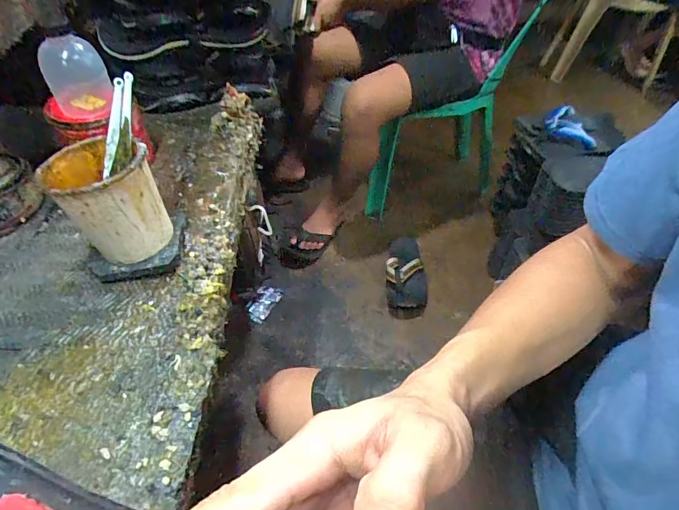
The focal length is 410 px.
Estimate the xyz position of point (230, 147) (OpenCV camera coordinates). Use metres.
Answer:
(-0.153, -0.151, 0.569)

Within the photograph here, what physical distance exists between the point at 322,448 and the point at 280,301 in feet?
3.254

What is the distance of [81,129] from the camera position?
1.611 ft

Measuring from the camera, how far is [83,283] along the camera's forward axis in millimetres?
421

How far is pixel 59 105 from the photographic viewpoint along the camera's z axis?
19.24 inches

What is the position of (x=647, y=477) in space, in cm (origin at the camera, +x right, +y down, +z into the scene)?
(17.5, 12.6, 23.0)

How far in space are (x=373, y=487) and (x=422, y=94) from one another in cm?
114.2

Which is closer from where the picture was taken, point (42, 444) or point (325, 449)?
point (325, 449)

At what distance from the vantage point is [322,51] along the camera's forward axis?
1156 mm

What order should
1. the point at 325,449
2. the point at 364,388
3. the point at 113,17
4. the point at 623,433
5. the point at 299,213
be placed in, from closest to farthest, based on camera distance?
1. the point at 325,449
2. the point at 623,433
3. the point at 364,388
4. the point at 113,17
5. the point at 299,213

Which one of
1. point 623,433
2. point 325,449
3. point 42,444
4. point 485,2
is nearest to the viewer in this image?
point 325,449

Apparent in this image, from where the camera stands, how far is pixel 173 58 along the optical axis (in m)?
0.656

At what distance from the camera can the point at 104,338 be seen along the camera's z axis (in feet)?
1.249

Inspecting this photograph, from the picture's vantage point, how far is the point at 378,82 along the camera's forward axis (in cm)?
104.0

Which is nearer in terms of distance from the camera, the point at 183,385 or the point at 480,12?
the point at 183,385

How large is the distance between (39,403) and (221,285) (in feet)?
0.593

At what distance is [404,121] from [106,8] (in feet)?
2.581

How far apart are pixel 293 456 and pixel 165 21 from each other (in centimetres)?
66.8

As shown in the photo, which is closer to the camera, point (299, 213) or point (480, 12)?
point (480, 12)

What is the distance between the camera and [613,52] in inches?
82.29

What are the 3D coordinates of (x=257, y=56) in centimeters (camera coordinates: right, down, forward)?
(-14.8, -35.9, 73.5)

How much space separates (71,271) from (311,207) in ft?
4.055

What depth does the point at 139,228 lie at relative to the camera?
399mm
